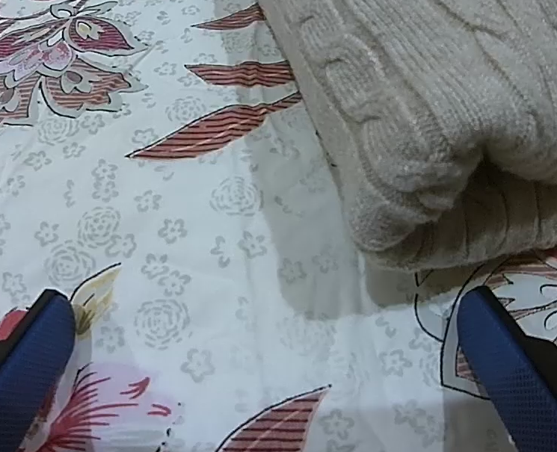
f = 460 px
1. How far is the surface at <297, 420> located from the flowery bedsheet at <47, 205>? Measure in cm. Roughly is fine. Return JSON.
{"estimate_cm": 9}
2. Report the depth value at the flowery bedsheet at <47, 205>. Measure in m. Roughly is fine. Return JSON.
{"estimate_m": 0.12}
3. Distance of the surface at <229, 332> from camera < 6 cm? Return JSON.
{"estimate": false}
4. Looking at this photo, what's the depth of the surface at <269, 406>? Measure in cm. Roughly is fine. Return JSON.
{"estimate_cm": 10}
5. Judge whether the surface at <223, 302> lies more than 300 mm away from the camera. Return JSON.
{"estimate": false}
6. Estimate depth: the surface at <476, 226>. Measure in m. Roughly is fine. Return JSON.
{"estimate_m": 0.11}
